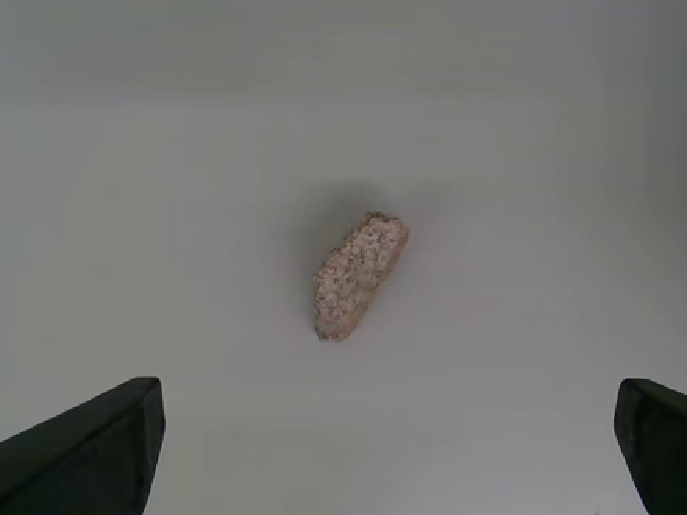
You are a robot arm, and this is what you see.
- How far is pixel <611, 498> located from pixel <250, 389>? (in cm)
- 19.4 cm
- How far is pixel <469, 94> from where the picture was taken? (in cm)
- 32.0 cm
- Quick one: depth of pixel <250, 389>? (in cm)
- 31.4 cm
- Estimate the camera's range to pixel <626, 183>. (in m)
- 0.317 m
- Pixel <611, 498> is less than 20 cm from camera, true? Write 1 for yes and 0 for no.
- 0
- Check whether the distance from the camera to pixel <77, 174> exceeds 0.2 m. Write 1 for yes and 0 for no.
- 1
